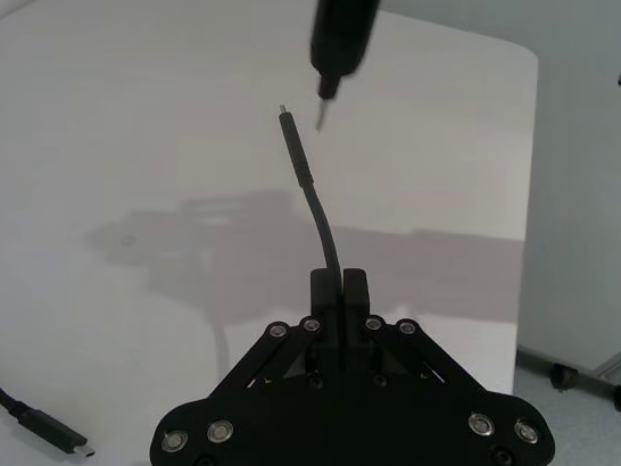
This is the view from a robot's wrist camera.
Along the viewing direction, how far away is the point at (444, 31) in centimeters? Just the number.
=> 53.5
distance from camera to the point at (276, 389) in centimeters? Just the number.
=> 11.5
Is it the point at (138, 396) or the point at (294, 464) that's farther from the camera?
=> point at (138, 396)
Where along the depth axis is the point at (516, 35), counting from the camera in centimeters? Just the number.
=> 56.7
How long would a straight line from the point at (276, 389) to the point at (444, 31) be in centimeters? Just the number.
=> 53.5
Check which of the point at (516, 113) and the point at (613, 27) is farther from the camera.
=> point at (613, 27)
